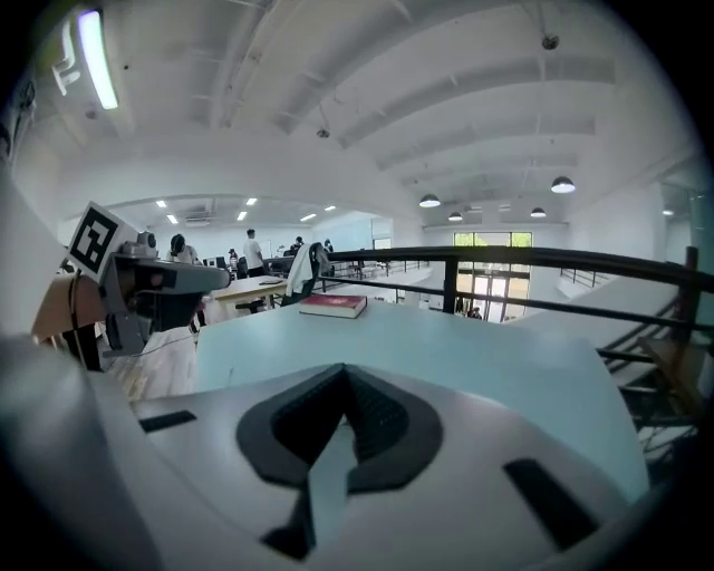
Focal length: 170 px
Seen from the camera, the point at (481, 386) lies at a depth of 25 centimetres.
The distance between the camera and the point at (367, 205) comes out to 446 centimetres.
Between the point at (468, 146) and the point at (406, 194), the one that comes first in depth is the point at (468, 146).
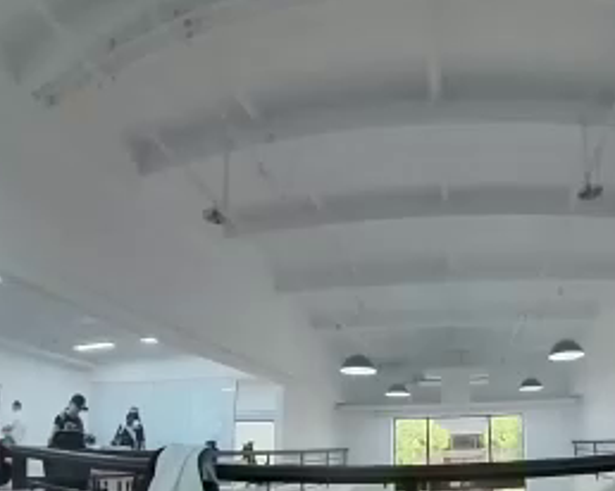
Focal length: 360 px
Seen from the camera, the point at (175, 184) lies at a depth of 429 centimetres.
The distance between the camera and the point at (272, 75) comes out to 318 centimetres.
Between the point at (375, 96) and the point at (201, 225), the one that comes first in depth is the point at (375, 96).
